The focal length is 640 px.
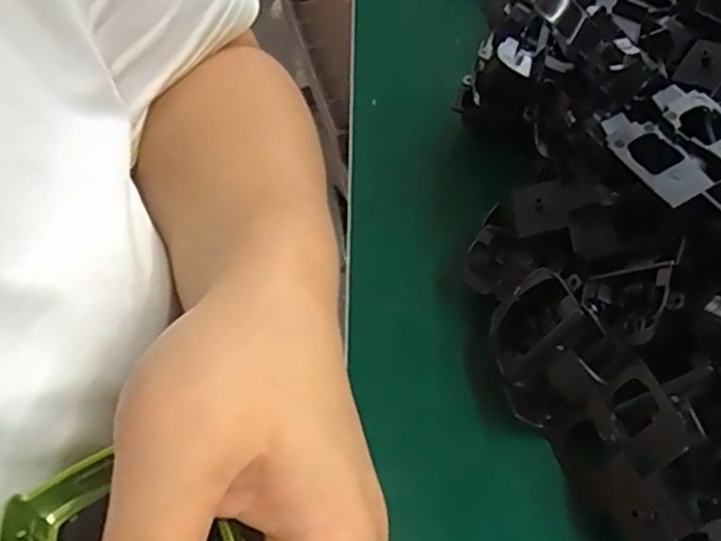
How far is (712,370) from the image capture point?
7.27 inches

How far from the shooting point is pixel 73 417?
0.679 ft

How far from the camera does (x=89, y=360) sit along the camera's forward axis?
21.2cm

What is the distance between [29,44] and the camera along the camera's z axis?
229 mm

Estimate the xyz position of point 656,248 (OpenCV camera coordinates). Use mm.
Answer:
(108, -8, 218)

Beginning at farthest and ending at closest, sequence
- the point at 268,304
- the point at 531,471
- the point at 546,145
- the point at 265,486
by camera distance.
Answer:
the point at 546,145, the point at 531,471, the point at 268,304, the point at 265,486

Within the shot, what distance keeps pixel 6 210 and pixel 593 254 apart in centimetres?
18.3

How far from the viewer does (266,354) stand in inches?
6.65

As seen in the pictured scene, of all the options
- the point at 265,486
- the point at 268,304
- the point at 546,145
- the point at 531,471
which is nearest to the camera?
the point at 265,486

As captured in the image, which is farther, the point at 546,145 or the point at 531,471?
the point at 546,145

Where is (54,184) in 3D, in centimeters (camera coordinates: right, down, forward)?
(-8.8, -2.4, 22.0)

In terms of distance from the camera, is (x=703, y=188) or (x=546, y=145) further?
(x=546, y=145)

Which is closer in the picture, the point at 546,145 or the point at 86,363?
the point at 86,363

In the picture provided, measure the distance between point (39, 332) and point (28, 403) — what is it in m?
0.020

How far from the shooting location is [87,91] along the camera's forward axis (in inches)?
9.72

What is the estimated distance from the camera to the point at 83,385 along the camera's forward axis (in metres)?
0.210

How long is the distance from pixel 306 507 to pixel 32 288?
10.4cm

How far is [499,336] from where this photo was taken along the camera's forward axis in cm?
22.9

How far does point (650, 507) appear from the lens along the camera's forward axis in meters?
0.164

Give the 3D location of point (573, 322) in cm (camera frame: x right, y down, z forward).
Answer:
(7.2, 1.7, 20.3)

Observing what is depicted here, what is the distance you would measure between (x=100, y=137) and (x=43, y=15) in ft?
0.125

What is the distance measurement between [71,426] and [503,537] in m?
0.135

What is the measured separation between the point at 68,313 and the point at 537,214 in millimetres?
157
